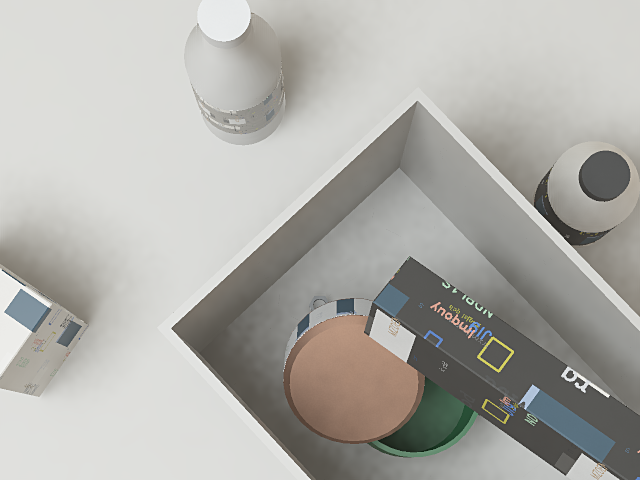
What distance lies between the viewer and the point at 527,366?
91.7 cm

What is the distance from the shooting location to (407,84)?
1.156 meters

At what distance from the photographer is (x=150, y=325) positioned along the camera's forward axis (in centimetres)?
113.3

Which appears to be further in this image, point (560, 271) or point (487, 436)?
point (487, 436)

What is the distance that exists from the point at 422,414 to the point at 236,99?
0.858 ft

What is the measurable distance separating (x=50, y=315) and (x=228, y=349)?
6.81 inches

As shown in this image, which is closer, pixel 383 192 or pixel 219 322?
pixel 219 322

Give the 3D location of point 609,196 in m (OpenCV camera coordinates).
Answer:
(0.178, -0.027, 1.010)

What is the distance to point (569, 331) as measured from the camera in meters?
1.088

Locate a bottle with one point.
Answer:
(588,192)

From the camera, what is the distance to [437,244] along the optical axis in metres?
1.138

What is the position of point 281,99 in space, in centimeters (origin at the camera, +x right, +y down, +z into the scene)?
(-2.6, -9.4, 109.8)

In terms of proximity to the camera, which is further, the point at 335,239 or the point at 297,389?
the point at 335,239

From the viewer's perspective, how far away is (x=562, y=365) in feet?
3.015

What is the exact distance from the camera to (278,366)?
1127 millimetres

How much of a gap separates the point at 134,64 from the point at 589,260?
1.137ft

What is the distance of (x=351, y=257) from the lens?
3.729ft

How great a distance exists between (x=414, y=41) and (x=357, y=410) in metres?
0.300
